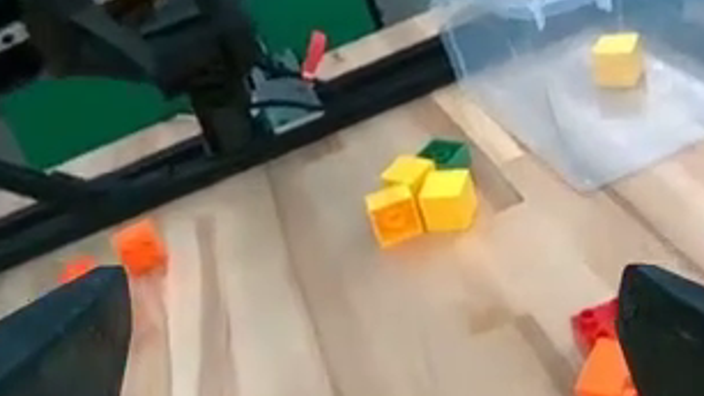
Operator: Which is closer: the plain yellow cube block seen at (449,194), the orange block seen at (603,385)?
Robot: The orange block
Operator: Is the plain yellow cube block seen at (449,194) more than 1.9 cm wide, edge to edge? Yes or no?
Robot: Yes
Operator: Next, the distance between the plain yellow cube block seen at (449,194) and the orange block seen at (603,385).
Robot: Roughly 19.0 cm
